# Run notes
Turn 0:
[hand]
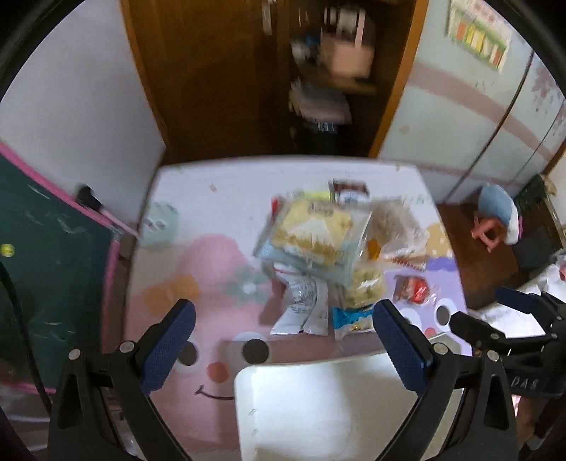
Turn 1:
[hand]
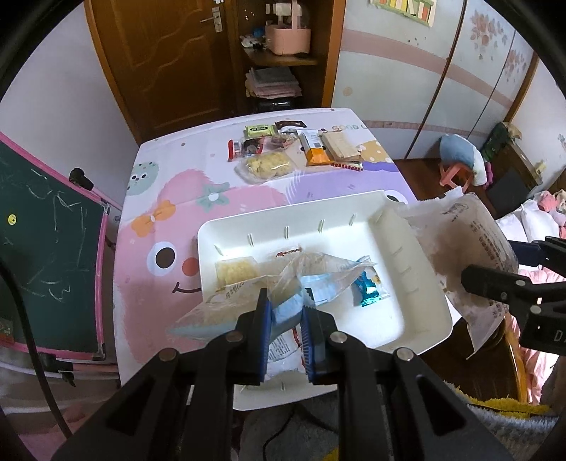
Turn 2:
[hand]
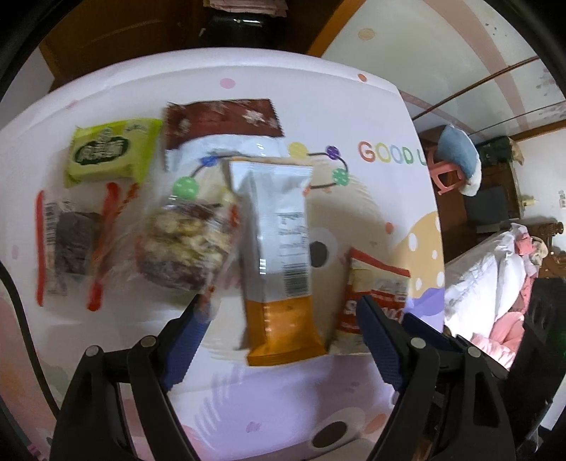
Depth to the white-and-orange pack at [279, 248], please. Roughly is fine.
13 cm.

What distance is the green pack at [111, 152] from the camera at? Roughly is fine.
10 cm.

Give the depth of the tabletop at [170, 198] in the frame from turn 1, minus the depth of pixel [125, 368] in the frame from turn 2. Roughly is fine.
36 cm.

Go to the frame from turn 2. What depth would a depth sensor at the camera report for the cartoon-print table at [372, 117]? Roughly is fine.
18 cm.

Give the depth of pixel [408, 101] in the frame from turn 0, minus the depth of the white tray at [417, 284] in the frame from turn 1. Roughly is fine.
32 cm.

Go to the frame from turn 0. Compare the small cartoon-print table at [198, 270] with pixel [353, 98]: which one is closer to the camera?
The small cartoon-print table at [198, 270].

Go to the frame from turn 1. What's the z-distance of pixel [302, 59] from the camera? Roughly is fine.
74 cm.

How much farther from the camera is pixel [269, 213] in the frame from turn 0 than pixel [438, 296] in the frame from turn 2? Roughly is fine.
20 cm.

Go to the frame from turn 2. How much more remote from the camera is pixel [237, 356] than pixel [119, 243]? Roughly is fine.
2 cm.

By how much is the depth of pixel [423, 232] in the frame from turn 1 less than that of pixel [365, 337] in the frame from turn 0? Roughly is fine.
19 cm.

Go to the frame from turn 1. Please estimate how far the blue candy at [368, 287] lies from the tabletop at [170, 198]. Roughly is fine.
42 cm.

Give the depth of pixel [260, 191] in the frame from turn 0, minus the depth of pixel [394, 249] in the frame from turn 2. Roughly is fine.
25 cm.

